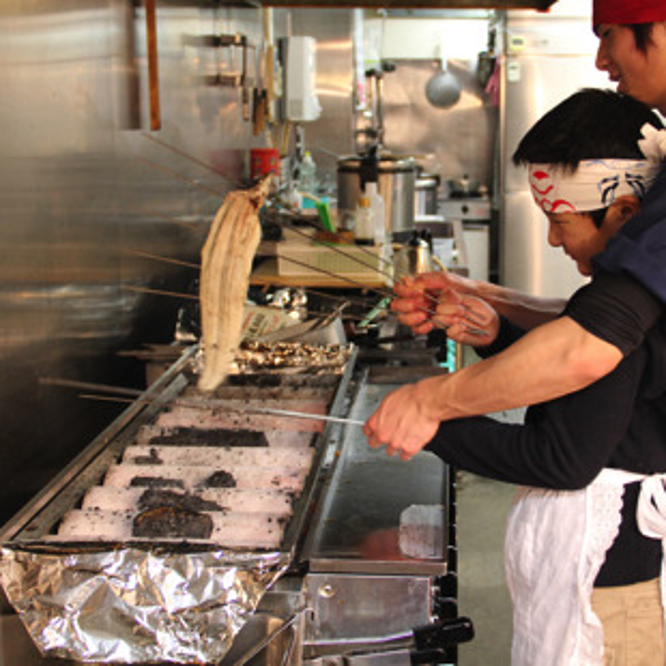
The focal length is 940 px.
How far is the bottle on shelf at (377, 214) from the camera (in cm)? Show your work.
Edge pixels: (371, 182), (383, 244)
True size ≈ 28.9 cm
Apparent size = sqrt((383 - 371)^2 + (244 - 182)^2) = 63 px
Distance = focal length * true size / apparent size = 940 * 28.9 / 63 = 431.2 cm
